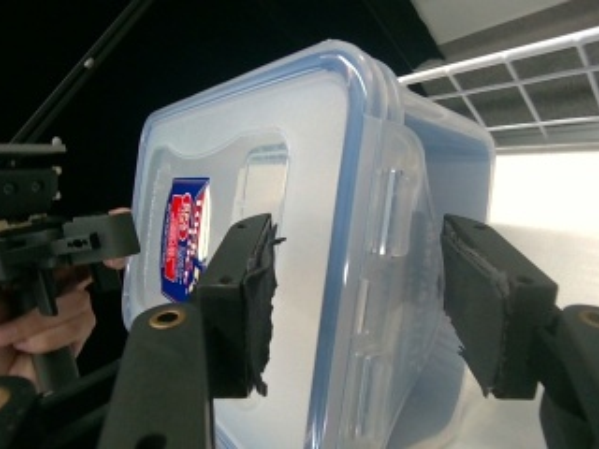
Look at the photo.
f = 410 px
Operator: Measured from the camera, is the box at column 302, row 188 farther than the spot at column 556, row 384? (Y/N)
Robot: Y
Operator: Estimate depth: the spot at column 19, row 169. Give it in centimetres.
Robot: about 27.1 centimetres
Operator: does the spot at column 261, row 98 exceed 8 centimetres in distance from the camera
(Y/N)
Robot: Y
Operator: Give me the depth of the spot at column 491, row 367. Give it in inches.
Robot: about 3.0 inches
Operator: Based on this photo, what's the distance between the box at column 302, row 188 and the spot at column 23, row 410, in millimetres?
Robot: about 89 millimetres
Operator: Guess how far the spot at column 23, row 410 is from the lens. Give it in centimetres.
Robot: about 5.2 centimetres
